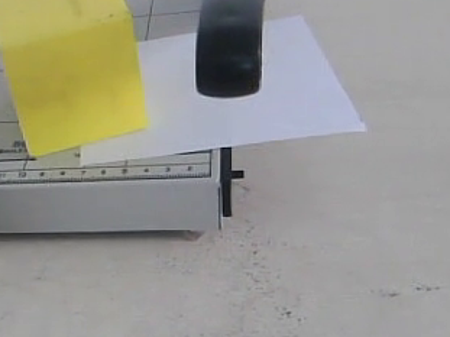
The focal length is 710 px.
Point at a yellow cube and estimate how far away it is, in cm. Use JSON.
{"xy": [61, 25], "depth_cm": 31.2}
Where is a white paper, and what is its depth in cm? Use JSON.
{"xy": [300, 101], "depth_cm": 34.5}
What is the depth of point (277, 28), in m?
0.395
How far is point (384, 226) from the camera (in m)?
0.337
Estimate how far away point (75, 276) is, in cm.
34.2
